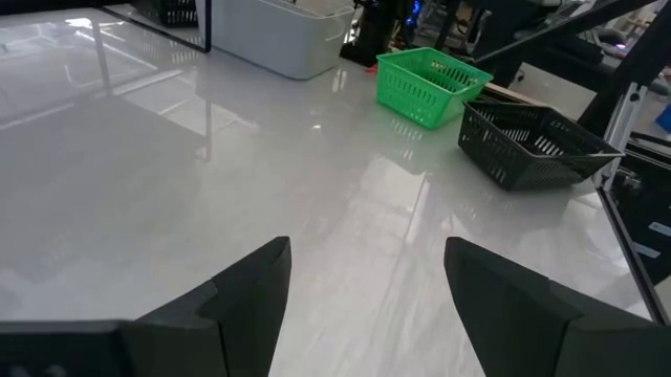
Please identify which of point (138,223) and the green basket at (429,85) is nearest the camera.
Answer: Should be point (138,223).
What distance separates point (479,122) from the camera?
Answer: Looks like 36.1 cm.
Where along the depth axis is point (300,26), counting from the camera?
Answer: Maybe 39.6 cm.
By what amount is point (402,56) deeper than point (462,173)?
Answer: Something like 10.3 cm.
